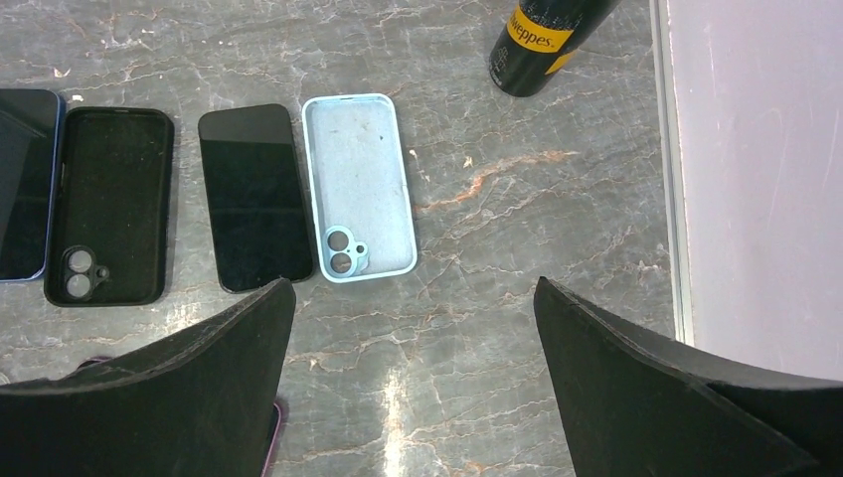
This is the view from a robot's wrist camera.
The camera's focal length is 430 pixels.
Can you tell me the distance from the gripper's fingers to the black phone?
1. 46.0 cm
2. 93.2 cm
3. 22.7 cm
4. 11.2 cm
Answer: 3
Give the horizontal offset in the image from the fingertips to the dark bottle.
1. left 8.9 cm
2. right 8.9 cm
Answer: 2
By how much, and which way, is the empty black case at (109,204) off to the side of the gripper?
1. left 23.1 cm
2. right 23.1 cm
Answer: 1
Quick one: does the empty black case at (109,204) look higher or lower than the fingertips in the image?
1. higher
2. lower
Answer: 1
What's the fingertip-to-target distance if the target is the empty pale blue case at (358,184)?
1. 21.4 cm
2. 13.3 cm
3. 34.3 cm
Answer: 1
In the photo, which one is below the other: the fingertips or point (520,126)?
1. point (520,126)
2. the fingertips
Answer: 2
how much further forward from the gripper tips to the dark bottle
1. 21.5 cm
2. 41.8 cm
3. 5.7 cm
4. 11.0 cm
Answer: 1
